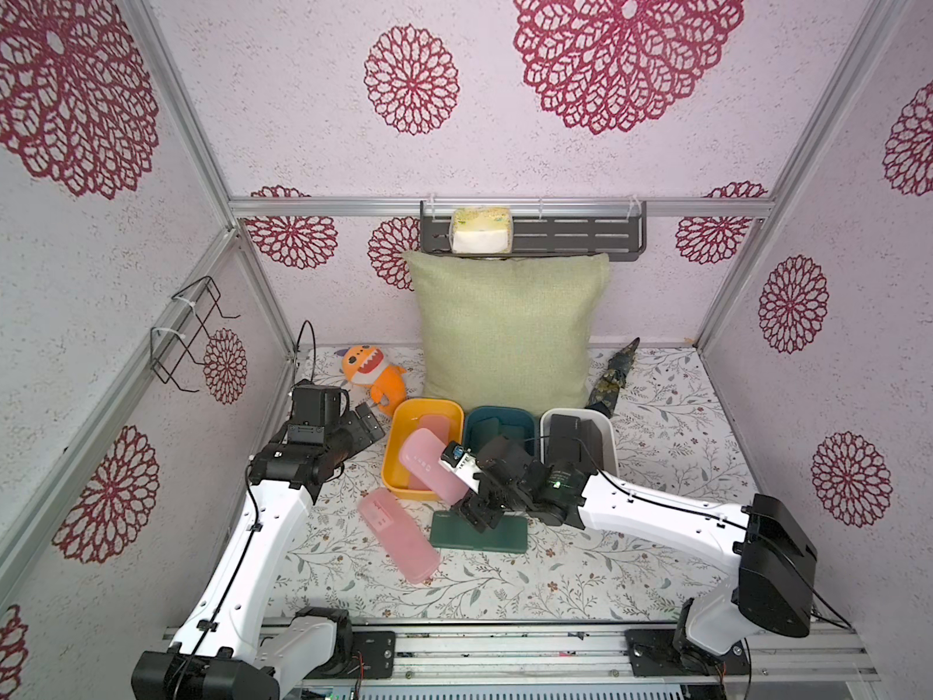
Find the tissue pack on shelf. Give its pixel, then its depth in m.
(474, 230), 0.921 m
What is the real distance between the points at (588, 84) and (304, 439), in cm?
78.7
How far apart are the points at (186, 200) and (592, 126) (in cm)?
79.9
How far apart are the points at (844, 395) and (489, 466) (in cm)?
70.5
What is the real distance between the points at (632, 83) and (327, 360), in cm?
94.8
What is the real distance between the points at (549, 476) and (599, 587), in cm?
37.8
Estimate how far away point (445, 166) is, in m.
0.900
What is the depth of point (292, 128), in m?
0.837
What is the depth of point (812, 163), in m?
0.860
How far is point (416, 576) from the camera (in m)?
0.836
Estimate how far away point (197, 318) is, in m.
0.818
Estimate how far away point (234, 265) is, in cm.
102.2
